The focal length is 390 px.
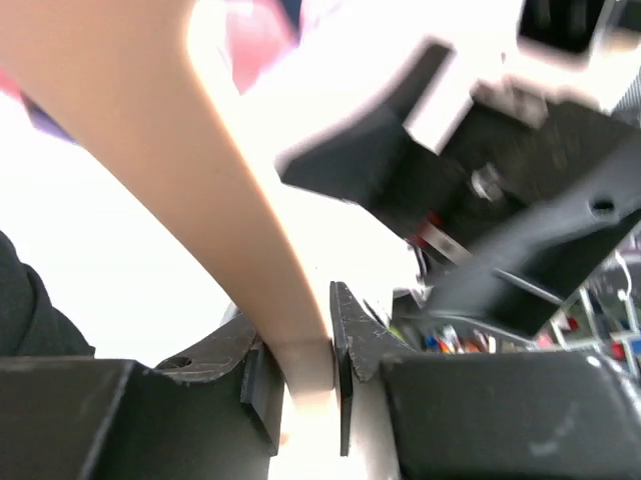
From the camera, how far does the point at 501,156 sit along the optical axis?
0.21 meters

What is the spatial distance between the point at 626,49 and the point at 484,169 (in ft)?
0.26

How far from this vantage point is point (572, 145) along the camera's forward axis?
0.580 feet

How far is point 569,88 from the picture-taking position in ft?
0.64

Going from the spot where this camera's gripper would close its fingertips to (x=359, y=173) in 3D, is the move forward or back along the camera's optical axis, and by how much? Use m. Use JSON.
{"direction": "forward", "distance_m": 0.065}

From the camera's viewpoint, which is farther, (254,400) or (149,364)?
(149,364)

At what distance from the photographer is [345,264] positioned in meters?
0.61

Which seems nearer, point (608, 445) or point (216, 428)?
point (608, 445)

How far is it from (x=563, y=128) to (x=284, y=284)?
0.17m

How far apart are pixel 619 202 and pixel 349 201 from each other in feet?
0.41

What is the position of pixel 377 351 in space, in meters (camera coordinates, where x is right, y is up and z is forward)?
(0.011, -0.022, 0.080)

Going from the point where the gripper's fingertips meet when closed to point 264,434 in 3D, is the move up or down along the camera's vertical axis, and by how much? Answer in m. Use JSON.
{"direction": "down", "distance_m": 0.032}

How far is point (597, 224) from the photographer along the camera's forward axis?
0.15 meters

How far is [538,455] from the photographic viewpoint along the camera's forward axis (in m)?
0.03

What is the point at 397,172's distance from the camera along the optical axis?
0.23 meters

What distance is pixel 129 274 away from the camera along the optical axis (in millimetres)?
548

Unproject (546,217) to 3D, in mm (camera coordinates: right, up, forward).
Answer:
(83, 11, 145)

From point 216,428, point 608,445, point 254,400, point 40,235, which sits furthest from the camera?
point 40,235

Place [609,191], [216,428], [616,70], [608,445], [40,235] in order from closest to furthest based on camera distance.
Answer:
[608,445]
[216,428]
[609,191]
[616,70]
[40,235]

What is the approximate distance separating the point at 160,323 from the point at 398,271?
353mm

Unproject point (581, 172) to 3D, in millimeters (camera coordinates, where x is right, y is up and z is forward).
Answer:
(113, 32, 169)

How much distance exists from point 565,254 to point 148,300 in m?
0.54

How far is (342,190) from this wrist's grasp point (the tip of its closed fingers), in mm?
81

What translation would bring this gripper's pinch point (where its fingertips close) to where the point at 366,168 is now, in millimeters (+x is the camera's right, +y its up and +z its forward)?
(29, 59, 66)

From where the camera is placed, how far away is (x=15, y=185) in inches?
17.98

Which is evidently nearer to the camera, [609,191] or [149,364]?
[609,191]

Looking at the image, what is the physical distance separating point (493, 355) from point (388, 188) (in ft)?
0.68
